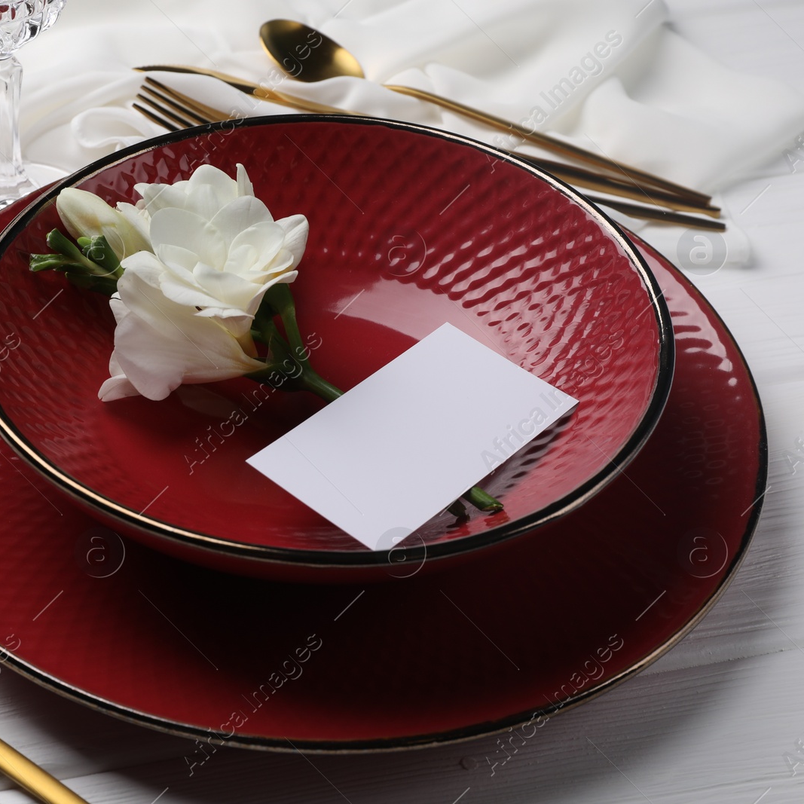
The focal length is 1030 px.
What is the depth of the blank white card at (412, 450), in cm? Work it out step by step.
Edge pixels: (249, 463), (577, 403)
Actual size across the view ~ 15.1 cm
Size in pixels = sqrt((577 - 249)**2 + (463 - 403)**2) = 333 px
Distance from the camera = focal length * actual size / size in pixels = 1030 * 15.1 / 333 = 46.7 cm
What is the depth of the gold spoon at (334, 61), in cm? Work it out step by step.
Edge pixels: (263, 23), (703, 208)
Actual size across the view ~ 37.1 cm
Size in pixels = sqrt((703 - 263)**2 + (208 - 23)**2) = 477 px
Distance from the camera = focal length * actual size / size in pixels = 1030 * 37.1 / 477 = 80.1 cm
